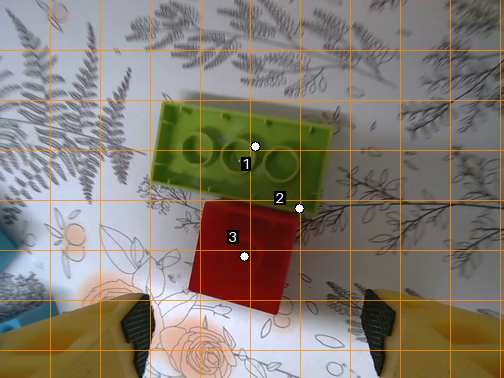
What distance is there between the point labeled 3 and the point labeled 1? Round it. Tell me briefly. Best guess: 4 cm.
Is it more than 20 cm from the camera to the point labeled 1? no
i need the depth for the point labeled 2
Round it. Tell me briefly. 11 cm.
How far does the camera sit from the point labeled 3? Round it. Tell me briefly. The camera is 10 cm from the point labeled 3.
